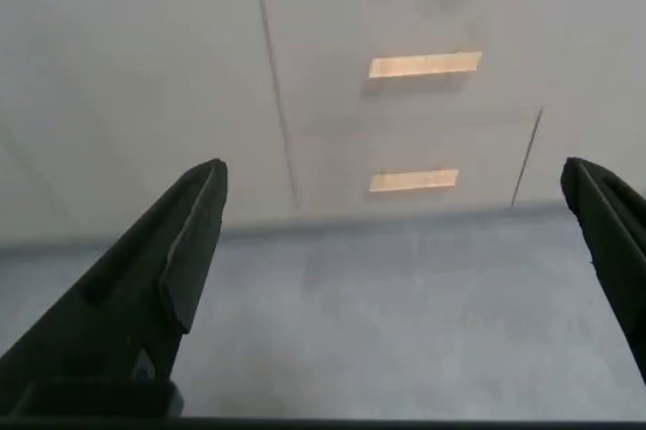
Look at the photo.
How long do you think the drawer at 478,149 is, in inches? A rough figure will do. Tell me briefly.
Measured along its longest side, the drawer at 478,149 is about 16 inches.
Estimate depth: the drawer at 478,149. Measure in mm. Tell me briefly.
The camera sees the drawer at 478,149 at a depth of 802 millimetres.
